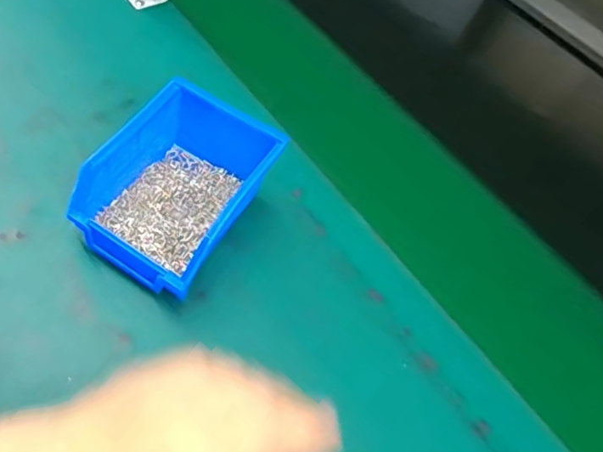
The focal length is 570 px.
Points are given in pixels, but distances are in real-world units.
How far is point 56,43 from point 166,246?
0.860 feet

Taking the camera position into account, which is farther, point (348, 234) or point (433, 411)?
point (348, 234)

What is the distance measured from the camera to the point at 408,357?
44.9 centimetres

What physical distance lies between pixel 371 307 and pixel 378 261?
0.04 metres

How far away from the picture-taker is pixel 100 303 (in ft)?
1.33

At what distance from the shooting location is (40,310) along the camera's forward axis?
1.285 ft

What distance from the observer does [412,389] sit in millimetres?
438

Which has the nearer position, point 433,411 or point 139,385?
point 139,385

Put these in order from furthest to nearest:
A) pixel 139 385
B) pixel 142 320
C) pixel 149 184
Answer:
pixel 149 184
pixel 142 320
pixel 139 385

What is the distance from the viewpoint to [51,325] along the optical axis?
15.40 inches

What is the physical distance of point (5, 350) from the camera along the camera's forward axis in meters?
0.38

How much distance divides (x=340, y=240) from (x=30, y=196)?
25.4 cm

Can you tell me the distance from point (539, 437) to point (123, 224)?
0.32 meters

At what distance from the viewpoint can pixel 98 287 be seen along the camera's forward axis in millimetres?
408

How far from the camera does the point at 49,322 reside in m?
0.39

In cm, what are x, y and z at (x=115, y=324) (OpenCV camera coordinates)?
(-13.7, 7.1, 40.3)

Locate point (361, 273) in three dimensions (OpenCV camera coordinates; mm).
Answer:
(40, 35, 471)

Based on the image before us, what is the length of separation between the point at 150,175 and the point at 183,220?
5.1 cm

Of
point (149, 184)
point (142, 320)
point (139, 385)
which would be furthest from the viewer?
point (149, 184)

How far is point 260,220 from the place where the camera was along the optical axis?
0.47 meters

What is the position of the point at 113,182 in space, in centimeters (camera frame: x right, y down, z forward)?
(-14.6, -3.4, 41.9)

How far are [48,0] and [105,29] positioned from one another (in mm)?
74
